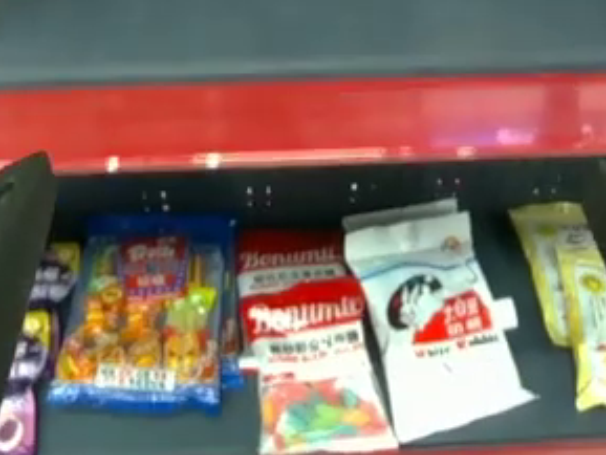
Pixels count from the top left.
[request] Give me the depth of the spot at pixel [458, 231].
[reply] 748 mm
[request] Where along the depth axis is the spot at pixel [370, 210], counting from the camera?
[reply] 809 mm
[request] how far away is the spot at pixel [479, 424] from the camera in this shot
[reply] 652 mm
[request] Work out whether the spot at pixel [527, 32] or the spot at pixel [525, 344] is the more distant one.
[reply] the spot at pixel [525, 344]
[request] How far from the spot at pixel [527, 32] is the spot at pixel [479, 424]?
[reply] 412 mm
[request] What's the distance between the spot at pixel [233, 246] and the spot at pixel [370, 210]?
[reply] 166 mm
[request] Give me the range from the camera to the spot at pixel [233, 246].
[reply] 767 mm
